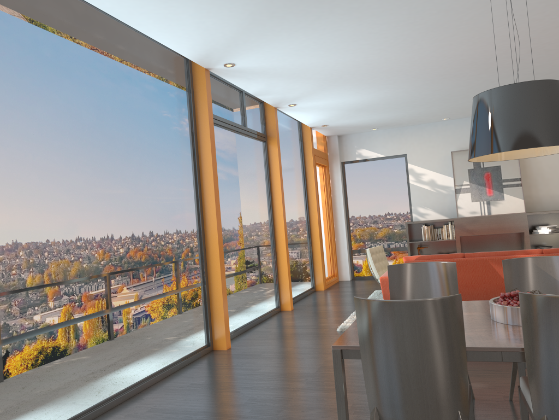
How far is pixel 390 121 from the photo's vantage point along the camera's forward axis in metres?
9.47

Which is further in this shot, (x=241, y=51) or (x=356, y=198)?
(x=356, y=198)

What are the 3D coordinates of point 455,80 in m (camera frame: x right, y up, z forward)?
(2.47, 1.77, 6.83)

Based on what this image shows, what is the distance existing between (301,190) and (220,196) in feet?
10.9

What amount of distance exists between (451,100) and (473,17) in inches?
141

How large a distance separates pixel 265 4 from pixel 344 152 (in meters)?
6.78

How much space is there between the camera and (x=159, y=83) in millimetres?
4901

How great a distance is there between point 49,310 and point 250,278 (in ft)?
11.3

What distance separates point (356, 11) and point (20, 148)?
9.70 feet

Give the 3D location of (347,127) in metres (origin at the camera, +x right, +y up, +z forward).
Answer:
(1.36, 1.57, 9.67)

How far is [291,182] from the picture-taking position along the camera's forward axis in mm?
8589

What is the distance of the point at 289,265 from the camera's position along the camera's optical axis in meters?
7.50

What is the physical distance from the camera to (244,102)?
6856mm

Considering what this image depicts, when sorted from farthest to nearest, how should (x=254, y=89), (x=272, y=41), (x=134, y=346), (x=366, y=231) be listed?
(x=366, y=231) > (x=254, y=89) > (x=272, y=41) > (x=134, y=346)

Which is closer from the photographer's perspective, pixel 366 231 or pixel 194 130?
pixel 194 130

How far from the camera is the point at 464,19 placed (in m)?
4.67

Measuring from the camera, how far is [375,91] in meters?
7.10

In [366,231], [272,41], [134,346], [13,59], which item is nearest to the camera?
[13,59]

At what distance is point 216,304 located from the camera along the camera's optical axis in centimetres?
538

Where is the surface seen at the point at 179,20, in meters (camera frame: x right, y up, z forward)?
(-0.86, 1.59, 4.17)

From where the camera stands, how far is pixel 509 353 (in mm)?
2145

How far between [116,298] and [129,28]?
246cm

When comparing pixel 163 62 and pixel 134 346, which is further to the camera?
pixel 163 62
